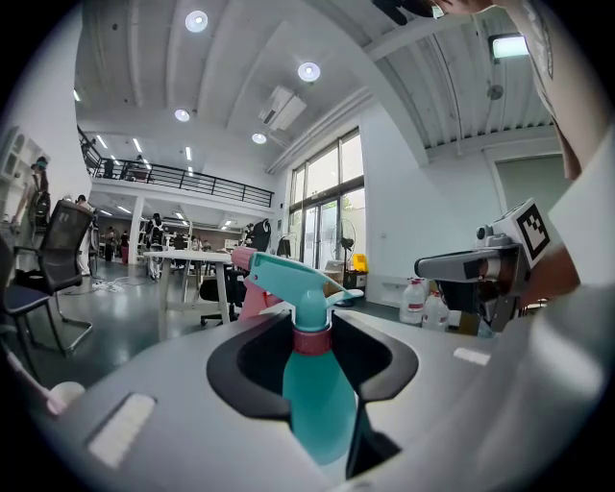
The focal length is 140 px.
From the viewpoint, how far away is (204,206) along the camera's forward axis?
4.536 metres

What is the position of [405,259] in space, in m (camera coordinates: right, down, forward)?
(1.587, 0.277, 2.170)

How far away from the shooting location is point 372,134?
272.1cm

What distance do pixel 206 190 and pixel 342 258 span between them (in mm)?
5532

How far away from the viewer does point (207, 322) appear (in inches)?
47.25

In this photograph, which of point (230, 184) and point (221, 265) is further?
point (230, 184)

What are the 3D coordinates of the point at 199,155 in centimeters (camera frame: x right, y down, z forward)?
(-463.0, -370.4, 464.7)

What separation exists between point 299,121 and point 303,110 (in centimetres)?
46.1

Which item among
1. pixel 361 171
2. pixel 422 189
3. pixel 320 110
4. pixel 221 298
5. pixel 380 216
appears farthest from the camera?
pixel 320 110

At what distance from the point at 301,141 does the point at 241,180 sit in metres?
2.940

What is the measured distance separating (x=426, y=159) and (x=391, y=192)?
832 millimetres

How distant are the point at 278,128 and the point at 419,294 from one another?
6330mm

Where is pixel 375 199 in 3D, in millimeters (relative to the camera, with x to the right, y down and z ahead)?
(1289, -874, 2667)

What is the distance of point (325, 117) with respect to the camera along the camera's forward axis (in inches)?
135.21

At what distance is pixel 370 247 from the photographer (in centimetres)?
267.5

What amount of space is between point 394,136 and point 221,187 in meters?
5.797

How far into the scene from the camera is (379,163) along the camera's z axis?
2.611 meters

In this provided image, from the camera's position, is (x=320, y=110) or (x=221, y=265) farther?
(x=320, y=110)

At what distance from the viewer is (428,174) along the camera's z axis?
189.0cm

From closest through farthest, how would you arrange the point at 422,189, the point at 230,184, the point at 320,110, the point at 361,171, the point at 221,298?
the point at 221,298 < the point at 422,189 < the point at 361,171 < the point at 320,110 < the point at 230,184

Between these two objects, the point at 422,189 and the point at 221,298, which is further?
the point at 422,189

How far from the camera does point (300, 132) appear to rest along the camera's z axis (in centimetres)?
473.9

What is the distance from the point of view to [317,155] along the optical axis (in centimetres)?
468.0
